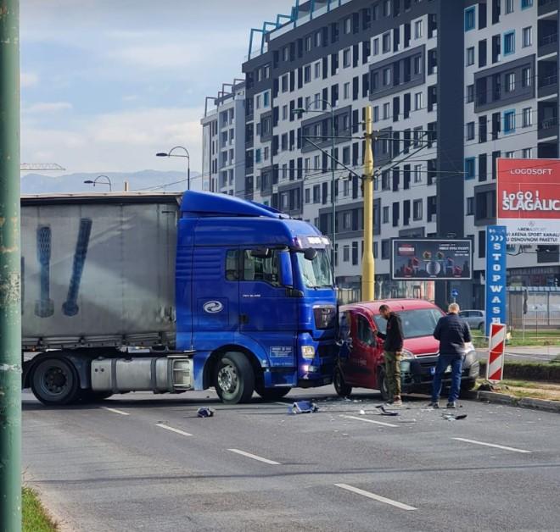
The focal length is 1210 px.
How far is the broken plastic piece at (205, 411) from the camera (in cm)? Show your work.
Edge pixels: (196, 412), (214, 412)
Real span: about 29.4 cm
Apparent span = 214 - 196 = 18 px
Depth = focal length * real span / apparent span = 1210 * 29.4 / 18 = 1976.3 cm
